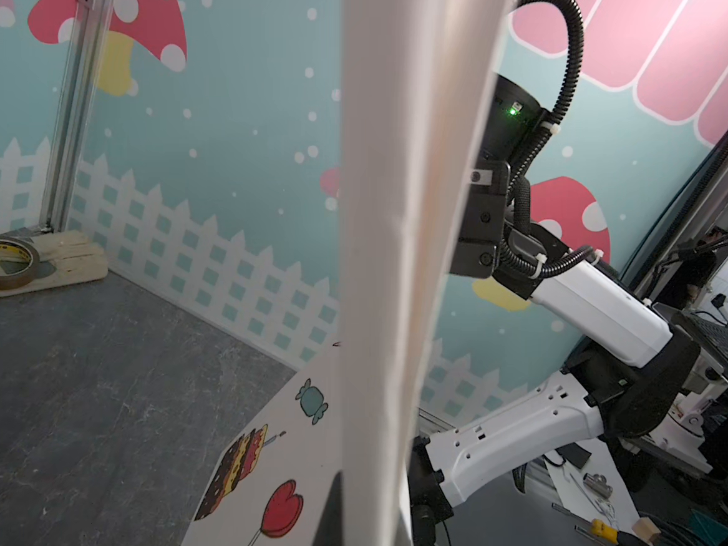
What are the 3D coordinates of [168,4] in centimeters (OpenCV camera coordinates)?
(-32.5, -41.7, 67.4)

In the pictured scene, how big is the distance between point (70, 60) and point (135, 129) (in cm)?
13.9

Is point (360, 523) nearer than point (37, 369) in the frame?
Yes

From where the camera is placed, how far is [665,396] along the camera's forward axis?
0.450 m

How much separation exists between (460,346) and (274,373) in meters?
0.336

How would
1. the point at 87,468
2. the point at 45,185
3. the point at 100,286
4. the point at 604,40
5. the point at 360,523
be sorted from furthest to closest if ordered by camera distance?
1. the point at 45,185
2. the point at 100,286
3. the point at 604,40
4. the point at 87,468
5. the point at 360,523

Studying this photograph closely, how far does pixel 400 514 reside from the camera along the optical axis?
7.8 cm

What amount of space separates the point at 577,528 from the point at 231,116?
2.967ft

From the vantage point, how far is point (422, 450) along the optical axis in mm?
508

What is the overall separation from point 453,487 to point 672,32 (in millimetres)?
637

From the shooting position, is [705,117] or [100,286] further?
[100,286]

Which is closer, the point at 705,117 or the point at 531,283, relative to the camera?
the point at 531,283

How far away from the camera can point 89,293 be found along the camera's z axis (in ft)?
2.237

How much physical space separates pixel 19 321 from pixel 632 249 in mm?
924

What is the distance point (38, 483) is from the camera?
42.8 cm

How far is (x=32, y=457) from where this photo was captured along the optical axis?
44.6cm

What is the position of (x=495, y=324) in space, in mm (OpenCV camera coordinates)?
(230, 85, 746)

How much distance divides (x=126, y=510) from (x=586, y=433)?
1.649 ft

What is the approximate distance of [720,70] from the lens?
587 mm

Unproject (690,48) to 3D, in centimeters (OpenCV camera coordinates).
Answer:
(45.4, -29.2, 58.3)

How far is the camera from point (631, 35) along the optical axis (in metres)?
0.587

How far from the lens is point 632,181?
0.645 meters

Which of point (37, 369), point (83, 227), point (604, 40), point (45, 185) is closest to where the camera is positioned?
point (37, 369)
